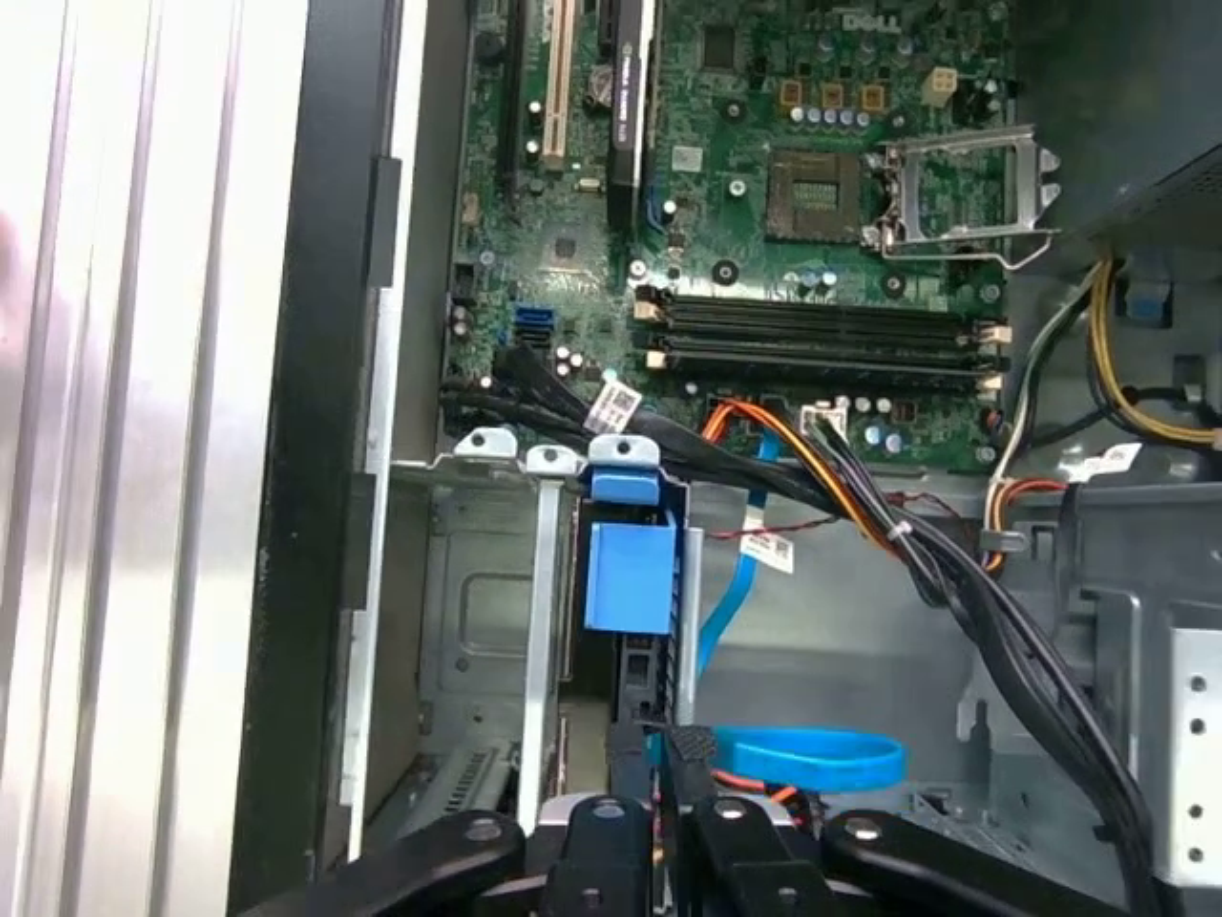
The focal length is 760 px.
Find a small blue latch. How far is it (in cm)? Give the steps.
Location: (631, 587)
Edges: (628, 631), (634, 526)
Size in the image = √((634 − 628)² + (631 − 526)²) = 105 px
True size ≈ 2.6 cm
Distance from the camera = focal length × true size ÷ size in the image = 760 × 2.6 ÷ 105 = 18.8 cm
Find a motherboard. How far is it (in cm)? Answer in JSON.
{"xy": [676, 201], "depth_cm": 33.6}
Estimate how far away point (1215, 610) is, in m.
0.21
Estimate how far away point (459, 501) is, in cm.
34.3
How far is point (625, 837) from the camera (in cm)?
10.7
